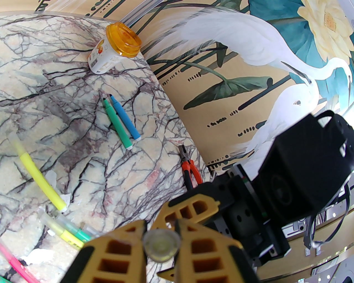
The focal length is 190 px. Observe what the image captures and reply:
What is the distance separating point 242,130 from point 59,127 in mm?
615

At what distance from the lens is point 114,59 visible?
355 mm

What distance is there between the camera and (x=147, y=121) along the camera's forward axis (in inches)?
19.17

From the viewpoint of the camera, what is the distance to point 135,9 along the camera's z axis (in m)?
0.591

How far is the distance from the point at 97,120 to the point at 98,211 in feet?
0.571

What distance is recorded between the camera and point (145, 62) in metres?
0.620

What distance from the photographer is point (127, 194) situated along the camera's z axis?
33.7 centimetres

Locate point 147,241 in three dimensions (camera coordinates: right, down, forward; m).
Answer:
(-0.006, 0.043, 0.066)

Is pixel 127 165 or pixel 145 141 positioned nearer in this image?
pixel 127 165

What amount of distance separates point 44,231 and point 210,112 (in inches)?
25.39

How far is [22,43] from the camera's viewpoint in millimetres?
239

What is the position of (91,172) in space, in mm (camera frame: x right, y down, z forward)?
(-117, 62, 291)

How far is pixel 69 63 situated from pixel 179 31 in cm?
44.8

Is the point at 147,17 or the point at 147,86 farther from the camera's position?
the point at 147,17

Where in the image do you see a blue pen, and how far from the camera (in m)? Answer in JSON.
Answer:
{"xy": [124, 117], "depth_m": 0.398}

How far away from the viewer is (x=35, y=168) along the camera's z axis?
0.201 metres

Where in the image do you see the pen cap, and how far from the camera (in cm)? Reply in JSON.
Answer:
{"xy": [162, 247], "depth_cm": 6.2}

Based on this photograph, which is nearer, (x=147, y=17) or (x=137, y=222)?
(x=137, y=222)

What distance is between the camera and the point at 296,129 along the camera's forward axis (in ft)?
0.222
